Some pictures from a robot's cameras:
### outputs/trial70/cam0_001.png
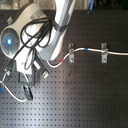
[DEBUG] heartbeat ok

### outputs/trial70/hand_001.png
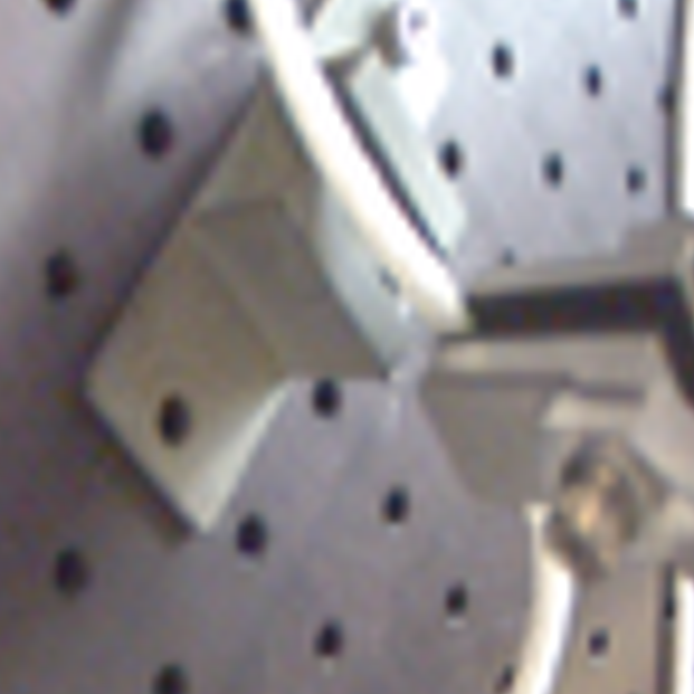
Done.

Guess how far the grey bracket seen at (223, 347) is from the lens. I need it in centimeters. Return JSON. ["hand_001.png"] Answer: {"answer_cm": 16.2}
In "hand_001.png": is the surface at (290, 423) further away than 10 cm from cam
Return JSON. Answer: {"answer": true}
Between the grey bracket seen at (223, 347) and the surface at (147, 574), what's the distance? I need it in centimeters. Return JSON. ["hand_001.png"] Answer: {"answer_cm": 3.1}
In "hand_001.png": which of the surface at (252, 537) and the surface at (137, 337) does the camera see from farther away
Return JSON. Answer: {"answer": "surface at (252, 537)"}
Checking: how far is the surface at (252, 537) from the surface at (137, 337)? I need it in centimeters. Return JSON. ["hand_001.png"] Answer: {"answer_cm": 4.0}
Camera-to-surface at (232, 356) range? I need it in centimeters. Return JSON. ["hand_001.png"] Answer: {"answer_cm": 16.4}
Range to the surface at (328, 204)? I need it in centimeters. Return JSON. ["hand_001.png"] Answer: {"answer_cm": 14.5}
